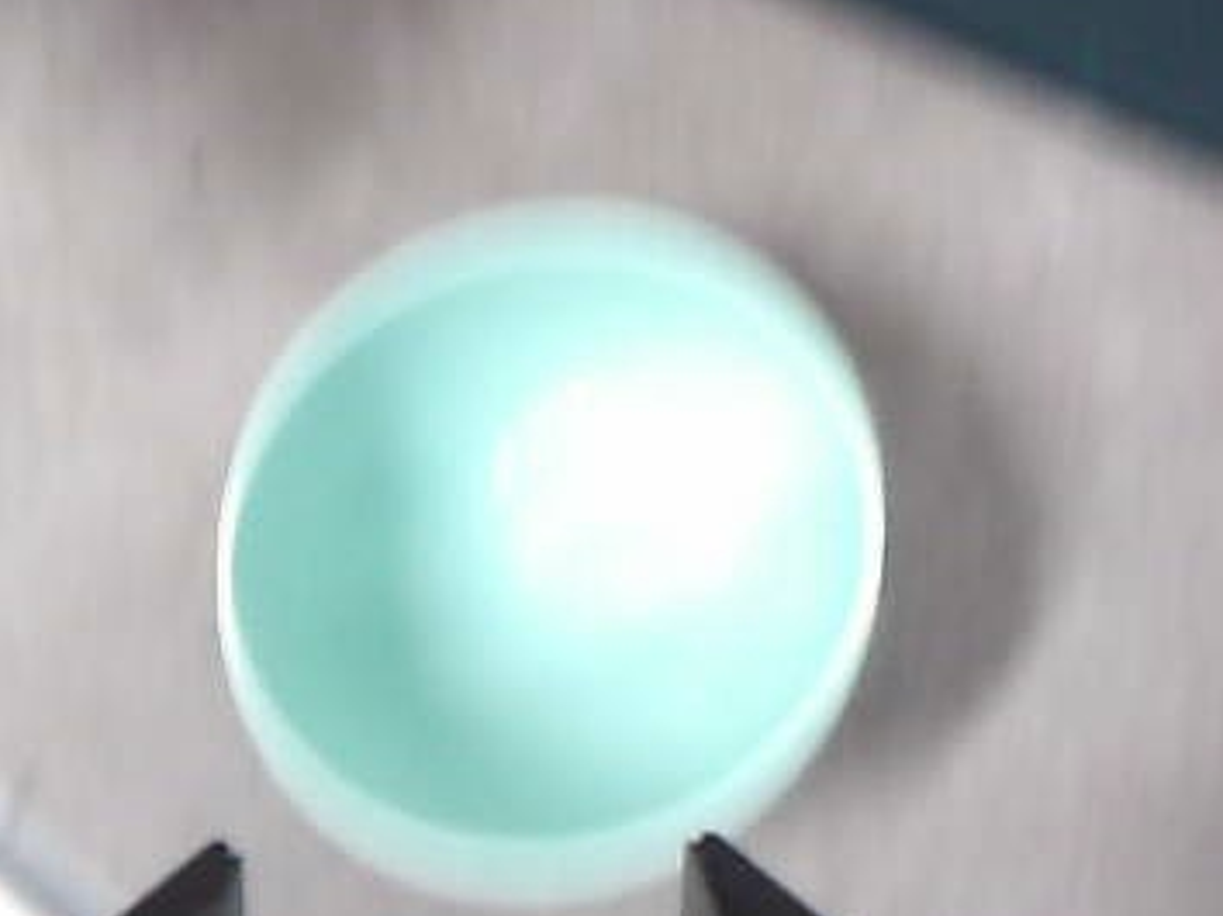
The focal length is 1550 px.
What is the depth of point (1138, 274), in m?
0.300
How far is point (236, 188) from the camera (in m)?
0.378
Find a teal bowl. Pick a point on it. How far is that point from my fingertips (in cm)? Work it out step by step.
Where the fingertips would meet: at (468, 891), depth ≈ 12.3 cm
Teal bowl: at (551, 540), depth ≈ 32.8 cm
Ahead = object depth - fingertip depth = 32.8 - 12.3 = 20.5 cm
Right of the fingertips ≈ 1.9 cm
Down from the fingertips ≈ -2.5 cm
Total distance = √(ahead² + right² + down²) = √(20.5² + 1.9² + (-2.5)²) = 20.7 cm
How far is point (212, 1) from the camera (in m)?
0.395
